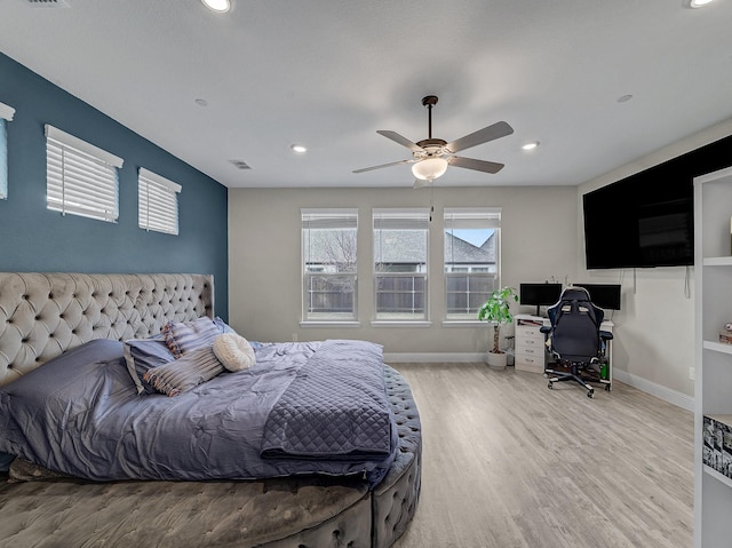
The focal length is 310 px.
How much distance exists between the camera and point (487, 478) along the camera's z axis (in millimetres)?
2100

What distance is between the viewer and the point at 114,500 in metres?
1.41

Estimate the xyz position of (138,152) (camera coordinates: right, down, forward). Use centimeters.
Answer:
(-212, -113, 294)

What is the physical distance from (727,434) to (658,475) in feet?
4.82

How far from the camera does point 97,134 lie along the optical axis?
249 cm

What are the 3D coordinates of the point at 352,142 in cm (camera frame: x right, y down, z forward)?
(-13, -131, 312)

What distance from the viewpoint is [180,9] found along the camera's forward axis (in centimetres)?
156

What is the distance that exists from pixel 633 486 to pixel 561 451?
1.49 ft

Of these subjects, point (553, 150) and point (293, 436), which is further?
point (553, 150)

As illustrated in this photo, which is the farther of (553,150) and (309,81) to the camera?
(553,150)

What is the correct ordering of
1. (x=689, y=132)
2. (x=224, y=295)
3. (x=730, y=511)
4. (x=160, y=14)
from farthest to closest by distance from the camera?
(x=224, y=295) > (x=689, y=132) > (x=160, y=14) > (x=730, y=511)

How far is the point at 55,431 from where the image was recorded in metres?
1.56

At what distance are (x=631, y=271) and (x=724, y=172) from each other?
338 cm

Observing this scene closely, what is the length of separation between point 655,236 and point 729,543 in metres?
3.12

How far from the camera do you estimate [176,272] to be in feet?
11.5

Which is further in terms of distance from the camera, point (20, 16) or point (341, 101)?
point (341, 101)

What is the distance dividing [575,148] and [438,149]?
198 centimetres

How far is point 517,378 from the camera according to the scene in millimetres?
4094

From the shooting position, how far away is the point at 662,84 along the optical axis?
7.18ft

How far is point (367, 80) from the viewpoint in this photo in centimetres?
213

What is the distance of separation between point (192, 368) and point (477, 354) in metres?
3.91

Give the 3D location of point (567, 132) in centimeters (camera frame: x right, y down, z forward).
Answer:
(188, -132, 292)

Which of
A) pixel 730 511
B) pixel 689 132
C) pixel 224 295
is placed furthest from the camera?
pixel 224 295
